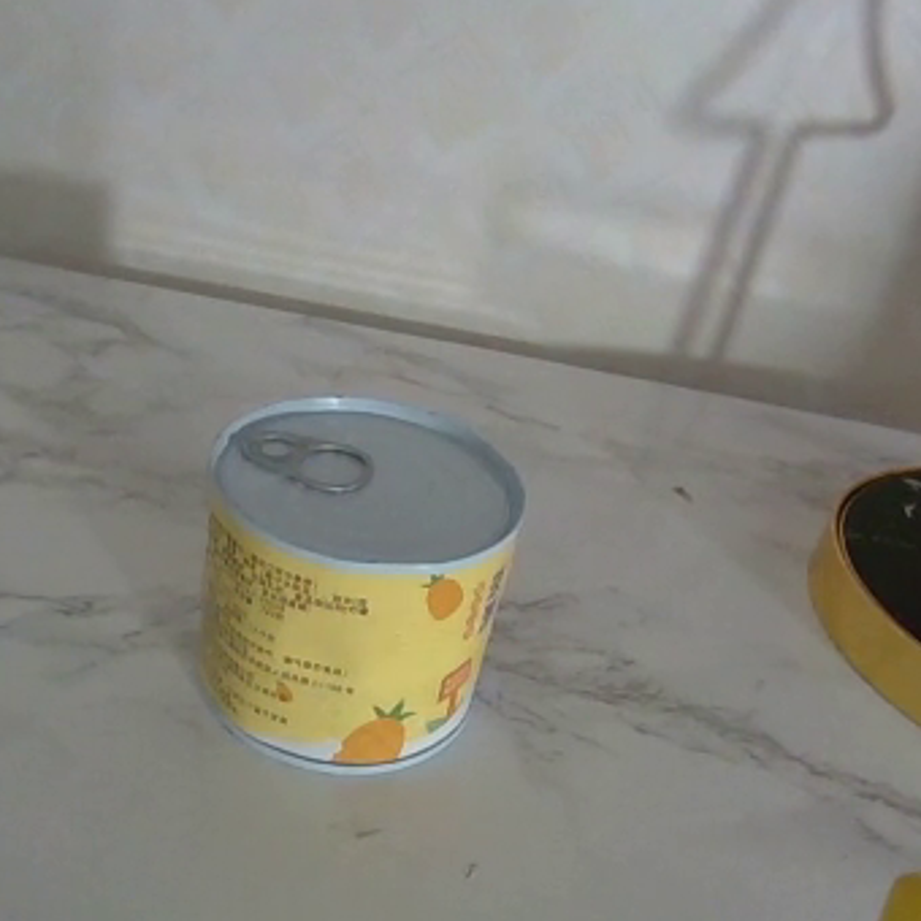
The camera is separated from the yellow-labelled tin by 9 in.
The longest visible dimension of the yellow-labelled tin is 4 in.
